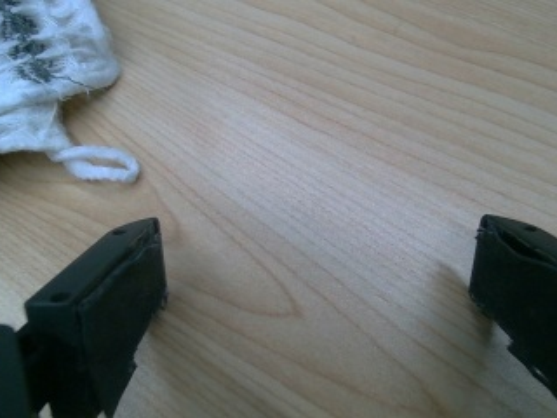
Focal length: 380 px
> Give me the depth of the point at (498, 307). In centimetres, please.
7.6
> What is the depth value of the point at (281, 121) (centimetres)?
12.8
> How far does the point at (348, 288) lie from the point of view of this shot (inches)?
3.9
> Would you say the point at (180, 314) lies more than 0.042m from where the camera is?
yep
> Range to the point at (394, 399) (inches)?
3.4
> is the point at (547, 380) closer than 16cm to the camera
yep
